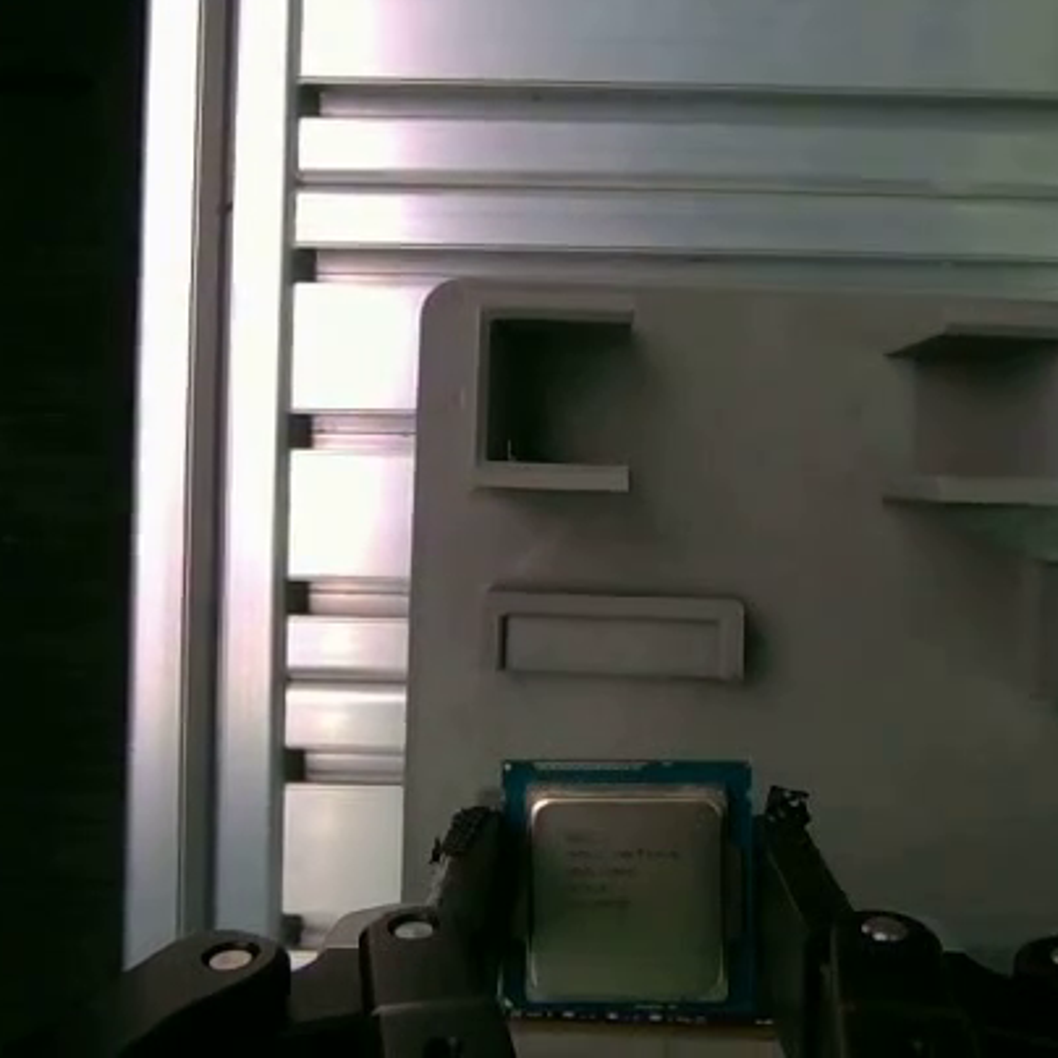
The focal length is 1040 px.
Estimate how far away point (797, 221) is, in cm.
25.0
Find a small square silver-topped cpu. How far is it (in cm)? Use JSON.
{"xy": [624, 860], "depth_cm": 15.1}
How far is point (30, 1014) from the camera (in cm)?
109.9
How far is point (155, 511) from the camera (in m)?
0.249
